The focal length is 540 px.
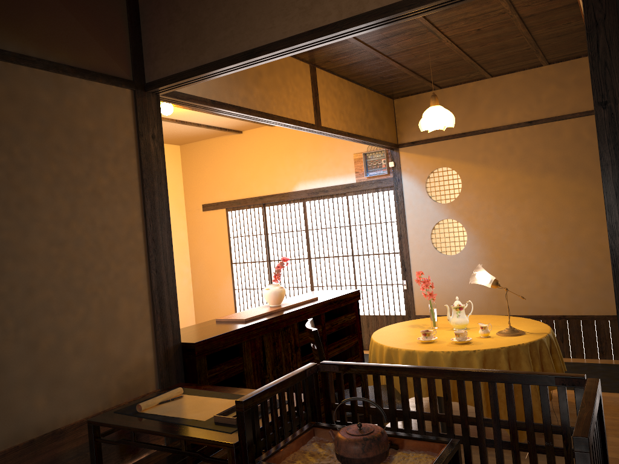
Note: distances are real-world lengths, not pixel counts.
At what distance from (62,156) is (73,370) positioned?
104 centimetres

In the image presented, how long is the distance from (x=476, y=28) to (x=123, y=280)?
3.30 metres

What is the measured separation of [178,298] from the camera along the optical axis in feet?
26.1

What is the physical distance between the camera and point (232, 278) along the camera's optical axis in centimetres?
782

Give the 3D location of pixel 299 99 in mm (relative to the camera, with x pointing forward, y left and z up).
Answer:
(4575, 85, 1000)

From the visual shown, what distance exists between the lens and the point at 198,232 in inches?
320

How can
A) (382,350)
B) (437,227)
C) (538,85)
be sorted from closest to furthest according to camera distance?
(382,350) < (538,85) < (437,227)

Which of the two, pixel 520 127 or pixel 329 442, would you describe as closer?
pixel 329 442

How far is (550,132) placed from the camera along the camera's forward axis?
219 inches

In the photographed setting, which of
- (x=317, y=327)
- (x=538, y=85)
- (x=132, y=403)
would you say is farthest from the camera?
(x=538, y=85)

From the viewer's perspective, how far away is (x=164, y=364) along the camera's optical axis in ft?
9.92

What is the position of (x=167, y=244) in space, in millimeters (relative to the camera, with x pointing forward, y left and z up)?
(3123, 830, -166)

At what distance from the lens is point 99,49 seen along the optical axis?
2.87 metres

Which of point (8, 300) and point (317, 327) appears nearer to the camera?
point (8, 300)

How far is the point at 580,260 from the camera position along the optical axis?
544 centimetres

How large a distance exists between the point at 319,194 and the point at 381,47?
2.76 m

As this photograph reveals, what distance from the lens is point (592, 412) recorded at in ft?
5.17

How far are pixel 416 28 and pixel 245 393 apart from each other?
9.90ft

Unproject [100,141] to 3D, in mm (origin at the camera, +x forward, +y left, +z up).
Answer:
(2814, 1100, 396)

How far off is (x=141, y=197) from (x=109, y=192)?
21cm

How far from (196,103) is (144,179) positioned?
71 centimetres

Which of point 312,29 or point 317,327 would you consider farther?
point 317,327

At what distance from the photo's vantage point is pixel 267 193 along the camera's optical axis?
744 cm
